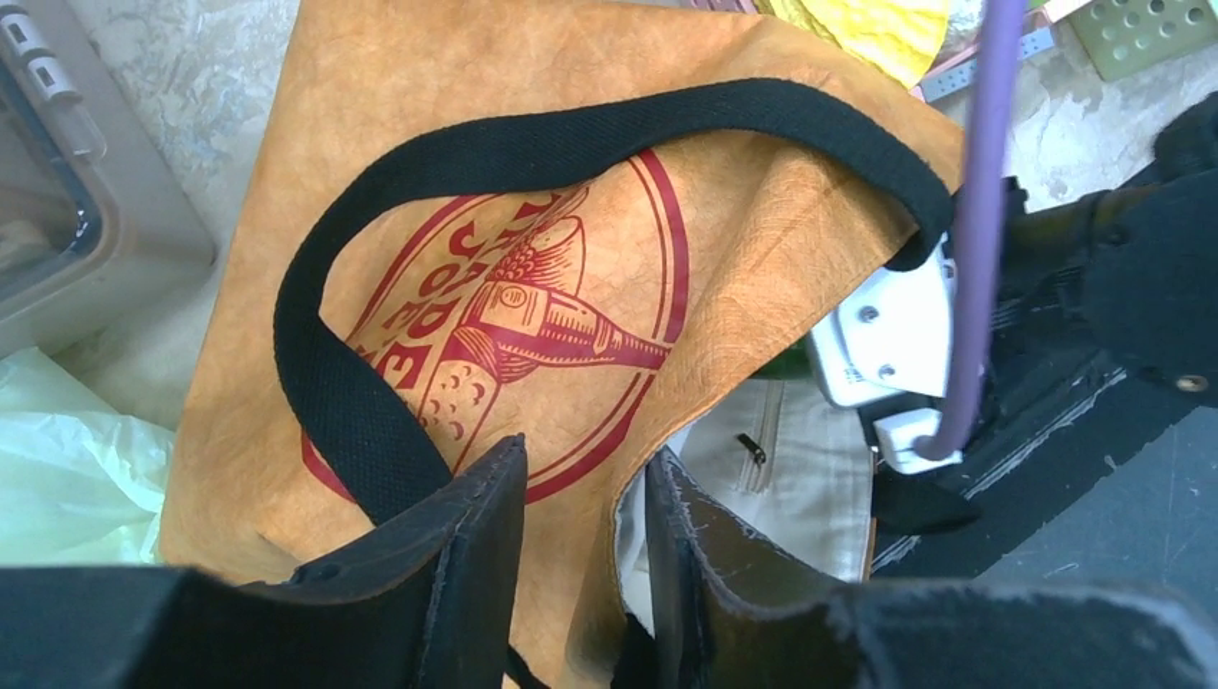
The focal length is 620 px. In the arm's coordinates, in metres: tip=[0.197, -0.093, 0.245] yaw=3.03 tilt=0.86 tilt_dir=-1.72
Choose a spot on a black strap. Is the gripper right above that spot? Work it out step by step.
Black strap: at (348, 434)
Where the gripper would land: (584, 444)
Gap right in the picture ~ -0.064 m
Gap up in the picture ~ 0.001 m
Picture right, in the arm's axes = (cos(yaw), sin(yaw)) = (cos(3.03), sin(3.03)) = (-0.994, 0.111)
Picture up, in the arm's axes = (-sin(yaw), cos(yaw)) = (-0.111, -0.994)
Move = gap right * picture right + gap up * picture up = -0.064 * (-0.994, 0.111) + 0.001 * (-0.111, -0.994) = (0.064, -0.008) m
Goal = tip + move = (0.197, -0.093) + (0.064, -0.008) = (0.261, -0.101) m
Distance to move = sqrt(0.064**2 + (-0.008)**2) = 0.064 m
Lined up (within 0.02 m)? 0.064 >= 0.02, so no
